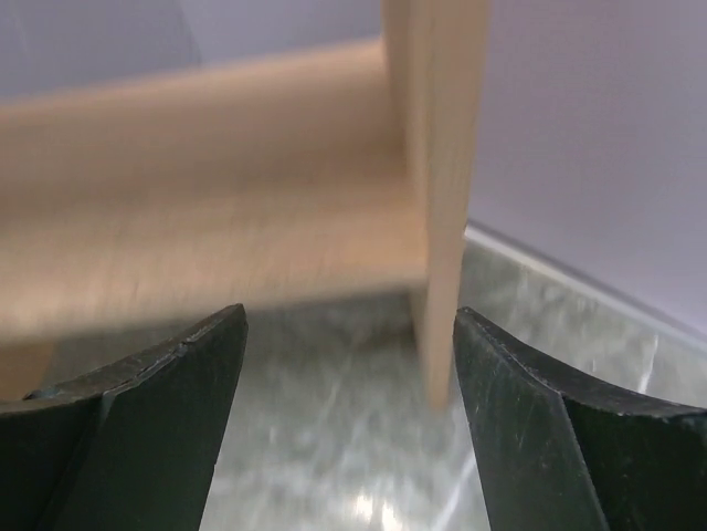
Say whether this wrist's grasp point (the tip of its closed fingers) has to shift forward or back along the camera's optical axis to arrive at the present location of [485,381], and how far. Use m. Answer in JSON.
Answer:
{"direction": "back", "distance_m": 0.040}

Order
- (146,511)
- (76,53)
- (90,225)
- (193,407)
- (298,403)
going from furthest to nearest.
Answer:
(76,53)
(298,403)
(90,225)
(193,407)
(146,511)

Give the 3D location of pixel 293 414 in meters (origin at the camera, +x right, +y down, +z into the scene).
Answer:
(-0.060, 0.131, 0.376)

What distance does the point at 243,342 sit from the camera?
0.487 ft

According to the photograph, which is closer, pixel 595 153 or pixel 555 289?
pixel 595 153

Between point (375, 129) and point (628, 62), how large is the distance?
168 mm

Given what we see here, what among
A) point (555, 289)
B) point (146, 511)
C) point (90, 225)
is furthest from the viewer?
point (555, 289)

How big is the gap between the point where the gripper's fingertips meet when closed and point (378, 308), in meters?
0.279

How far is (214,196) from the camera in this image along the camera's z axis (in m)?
0.231

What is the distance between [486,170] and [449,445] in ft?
0.814

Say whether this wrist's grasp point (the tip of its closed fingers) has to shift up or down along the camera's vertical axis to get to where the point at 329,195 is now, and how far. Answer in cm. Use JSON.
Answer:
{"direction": "up", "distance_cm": 5.3}

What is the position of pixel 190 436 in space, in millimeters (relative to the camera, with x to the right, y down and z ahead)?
(-41, 41, 103)

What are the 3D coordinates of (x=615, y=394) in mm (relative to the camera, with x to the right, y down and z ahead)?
(44, 23, 75)

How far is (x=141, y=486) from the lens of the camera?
0.266 ft

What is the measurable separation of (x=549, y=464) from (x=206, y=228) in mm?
190

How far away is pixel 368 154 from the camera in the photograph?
0.773ft

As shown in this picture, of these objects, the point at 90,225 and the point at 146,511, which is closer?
the point at 146,511

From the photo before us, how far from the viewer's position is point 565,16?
270 mm

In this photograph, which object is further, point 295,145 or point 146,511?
point 295,145

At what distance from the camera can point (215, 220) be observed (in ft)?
0.724

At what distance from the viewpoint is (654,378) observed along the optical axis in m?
0.355

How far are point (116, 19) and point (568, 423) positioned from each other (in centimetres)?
56.5

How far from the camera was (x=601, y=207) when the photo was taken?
359 mm

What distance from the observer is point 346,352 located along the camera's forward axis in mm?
403

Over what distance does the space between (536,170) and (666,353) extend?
191mm

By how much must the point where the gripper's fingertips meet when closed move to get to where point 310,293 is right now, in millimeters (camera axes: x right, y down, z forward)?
(-18, -5, 48)

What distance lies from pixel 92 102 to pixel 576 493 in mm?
359
